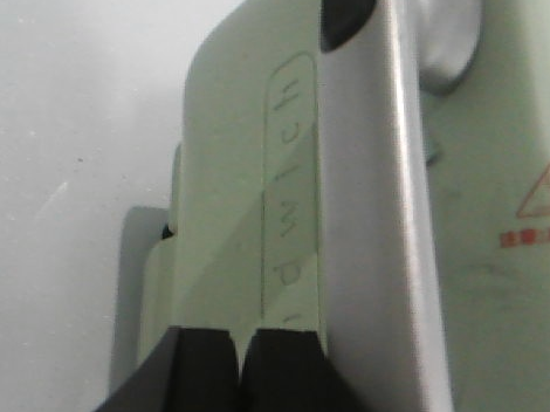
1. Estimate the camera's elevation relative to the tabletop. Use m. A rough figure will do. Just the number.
0.30
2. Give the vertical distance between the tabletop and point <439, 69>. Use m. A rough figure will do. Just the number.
0.23
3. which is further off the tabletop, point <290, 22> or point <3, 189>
point <290, 22>
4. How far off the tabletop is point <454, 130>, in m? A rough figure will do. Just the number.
0.23
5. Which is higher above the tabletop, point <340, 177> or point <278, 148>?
point <340, 177>
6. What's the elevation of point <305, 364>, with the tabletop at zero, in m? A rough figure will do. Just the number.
0.22
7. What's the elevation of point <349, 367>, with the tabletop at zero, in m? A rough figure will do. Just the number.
0.23
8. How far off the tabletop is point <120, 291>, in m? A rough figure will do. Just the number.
0.00
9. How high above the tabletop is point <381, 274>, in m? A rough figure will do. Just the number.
0.24
